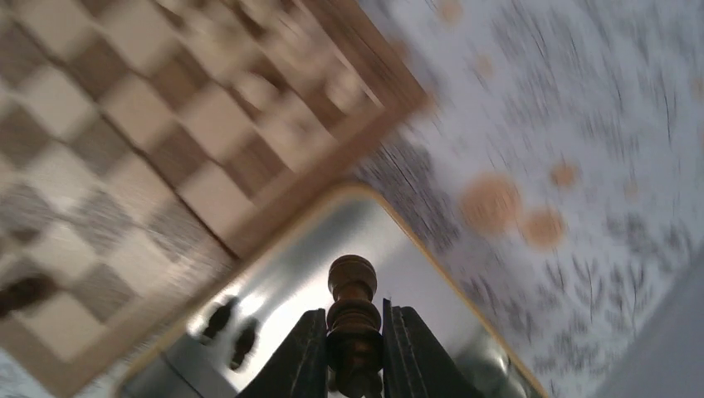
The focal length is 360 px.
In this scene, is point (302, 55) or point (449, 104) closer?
point (302, 55)

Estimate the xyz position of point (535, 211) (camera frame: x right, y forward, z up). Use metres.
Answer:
(0.123, 0.238, -0.006)

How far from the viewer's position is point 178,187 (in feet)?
0.659

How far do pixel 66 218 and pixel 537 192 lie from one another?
0.289 metres

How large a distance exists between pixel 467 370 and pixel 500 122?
0.171m

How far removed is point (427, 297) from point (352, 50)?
0.531 feet

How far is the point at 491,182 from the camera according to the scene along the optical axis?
234 mm

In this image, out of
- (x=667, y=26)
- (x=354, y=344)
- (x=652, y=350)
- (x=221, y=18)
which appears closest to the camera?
(x=354, y=344)

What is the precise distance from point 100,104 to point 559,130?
27.5 centimetres

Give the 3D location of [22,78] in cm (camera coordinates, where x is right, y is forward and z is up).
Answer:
(-17.7, 18.9, 6.6)

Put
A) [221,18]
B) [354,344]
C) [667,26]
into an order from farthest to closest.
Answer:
[667,26]
[221,18]
[354,344]

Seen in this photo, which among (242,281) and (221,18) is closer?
(221,18)

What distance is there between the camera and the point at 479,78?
0.225 metres

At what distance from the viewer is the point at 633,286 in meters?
0.249

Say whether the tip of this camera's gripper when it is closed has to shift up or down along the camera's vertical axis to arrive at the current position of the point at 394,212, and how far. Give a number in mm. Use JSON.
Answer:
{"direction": "up", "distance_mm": 27}

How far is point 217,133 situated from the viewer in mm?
198

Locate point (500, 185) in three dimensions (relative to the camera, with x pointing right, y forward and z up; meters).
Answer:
(0.097, 0.235, 0.011)

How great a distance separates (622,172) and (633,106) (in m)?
0.044

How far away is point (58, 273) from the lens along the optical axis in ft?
0.674

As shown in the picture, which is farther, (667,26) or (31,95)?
(667,26)

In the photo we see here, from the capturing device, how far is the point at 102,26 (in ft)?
0.615

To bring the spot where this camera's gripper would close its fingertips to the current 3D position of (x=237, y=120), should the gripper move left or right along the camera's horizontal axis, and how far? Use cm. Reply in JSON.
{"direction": "left", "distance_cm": 6.7}

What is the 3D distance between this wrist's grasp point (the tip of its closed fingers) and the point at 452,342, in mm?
175

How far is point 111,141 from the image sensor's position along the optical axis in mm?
196

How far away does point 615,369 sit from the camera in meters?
0.258

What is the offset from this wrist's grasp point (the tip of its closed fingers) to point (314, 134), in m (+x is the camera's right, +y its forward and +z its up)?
(-0.024, 0.105, 0.072)

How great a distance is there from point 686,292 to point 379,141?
0.249m
